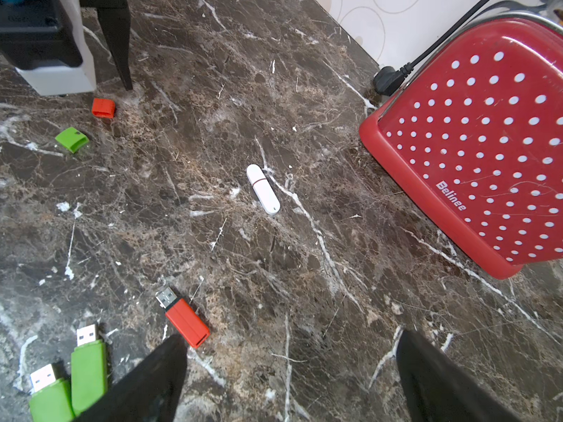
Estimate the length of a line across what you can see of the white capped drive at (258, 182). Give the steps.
True span ≈ 6.1 cm
Opposite edges: (249, 165), (276, 213)
Span in pixels = √((276 − 249)² + (213 − 165)²) = 55 px
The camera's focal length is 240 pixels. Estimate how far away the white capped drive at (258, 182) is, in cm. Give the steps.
Distance from the camera = focal length × true span ÷ span in pixels = 240 × 6.1 ÷ 55 = 26.6 cm
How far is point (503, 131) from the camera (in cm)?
22.4
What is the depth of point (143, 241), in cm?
21.8
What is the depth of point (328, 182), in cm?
30.7
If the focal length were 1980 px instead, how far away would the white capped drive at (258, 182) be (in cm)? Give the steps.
Distance from the camera = focal length × true span ÷ span in pixels = 1980 × 6.1 ÷ 55 = 219.6 cm
